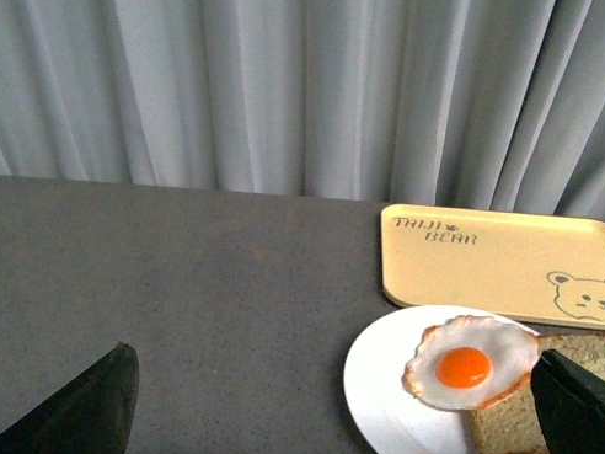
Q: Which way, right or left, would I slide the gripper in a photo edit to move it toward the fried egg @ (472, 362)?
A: right
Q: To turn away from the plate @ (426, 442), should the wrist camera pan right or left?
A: left
